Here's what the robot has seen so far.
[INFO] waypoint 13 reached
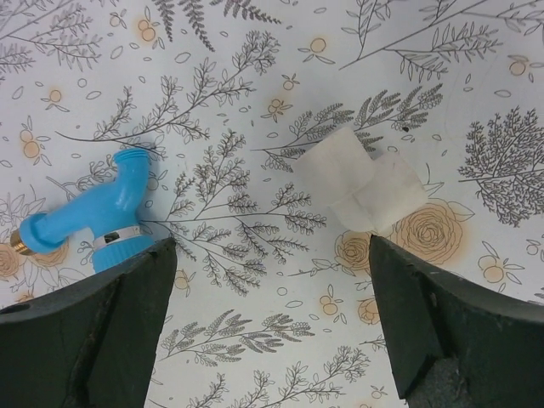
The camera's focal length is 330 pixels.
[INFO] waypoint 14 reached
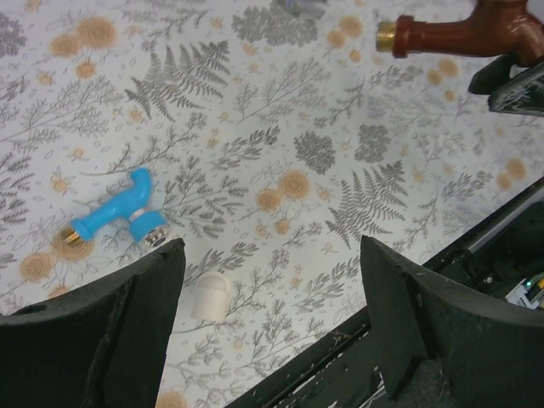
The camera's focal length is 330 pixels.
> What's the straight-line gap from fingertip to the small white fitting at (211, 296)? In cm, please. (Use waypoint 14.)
19.6 centimeters
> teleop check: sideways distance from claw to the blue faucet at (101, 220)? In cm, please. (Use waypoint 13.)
left by 10.4 centimeters
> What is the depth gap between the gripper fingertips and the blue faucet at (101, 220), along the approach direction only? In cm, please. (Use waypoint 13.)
4.2 centimeters
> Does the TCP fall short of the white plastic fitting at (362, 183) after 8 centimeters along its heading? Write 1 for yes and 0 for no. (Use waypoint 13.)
0
